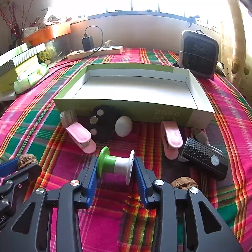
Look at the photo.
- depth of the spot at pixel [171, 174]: 116 mm
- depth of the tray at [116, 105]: 150 mm
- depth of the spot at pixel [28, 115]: 195 mm
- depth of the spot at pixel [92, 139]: 145 mm
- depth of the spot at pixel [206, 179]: 107 mm
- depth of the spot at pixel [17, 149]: 137 mm
